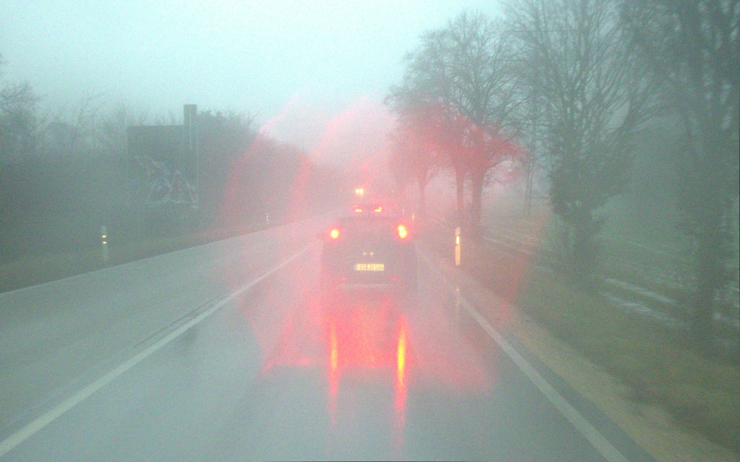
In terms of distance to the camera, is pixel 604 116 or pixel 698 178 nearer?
pixel 698 178

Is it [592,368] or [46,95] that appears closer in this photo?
[592,368]

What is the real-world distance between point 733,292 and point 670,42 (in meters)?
4.38

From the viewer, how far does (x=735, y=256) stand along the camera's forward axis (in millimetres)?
22728

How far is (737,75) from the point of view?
2013 cm

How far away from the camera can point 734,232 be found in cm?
2283

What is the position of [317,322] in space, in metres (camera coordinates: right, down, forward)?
(-0.81, 1.55, 21.42)

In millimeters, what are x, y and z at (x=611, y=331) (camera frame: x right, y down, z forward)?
(2987, 1278, 16193)

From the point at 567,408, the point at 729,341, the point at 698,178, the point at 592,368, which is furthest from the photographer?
the point at 698,178

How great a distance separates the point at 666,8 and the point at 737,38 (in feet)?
4.02

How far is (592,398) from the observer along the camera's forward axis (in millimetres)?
10942

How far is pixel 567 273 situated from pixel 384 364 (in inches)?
582

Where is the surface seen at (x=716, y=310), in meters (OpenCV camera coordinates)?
(5.97, 1.43, 22.58)

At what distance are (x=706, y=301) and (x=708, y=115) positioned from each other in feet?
10.4

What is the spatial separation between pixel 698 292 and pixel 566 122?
1367cm

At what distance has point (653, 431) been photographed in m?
9.23

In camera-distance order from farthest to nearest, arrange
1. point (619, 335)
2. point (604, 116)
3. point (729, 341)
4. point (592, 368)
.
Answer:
point (604, 116) > point (729, 341) > point (619, 335) > point (592, 368)

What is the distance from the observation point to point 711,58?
20246 mm

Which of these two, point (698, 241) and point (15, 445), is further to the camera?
point (698, 241)

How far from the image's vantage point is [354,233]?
841 inches

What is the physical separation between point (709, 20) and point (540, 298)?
5471mm

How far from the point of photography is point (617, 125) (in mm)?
33957

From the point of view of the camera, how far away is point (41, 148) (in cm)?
7202
